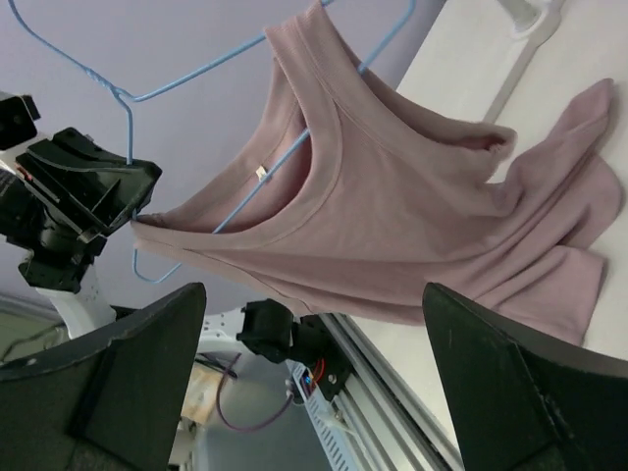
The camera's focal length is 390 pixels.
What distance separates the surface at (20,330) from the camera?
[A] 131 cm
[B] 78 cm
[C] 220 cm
B
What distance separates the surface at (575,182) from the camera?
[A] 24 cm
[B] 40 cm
B
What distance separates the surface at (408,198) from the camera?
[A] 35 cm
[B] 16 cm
A
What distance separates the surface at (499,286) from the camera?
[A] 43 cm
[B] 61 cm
A
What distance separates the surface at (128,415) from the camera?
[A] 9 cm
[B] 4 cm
A
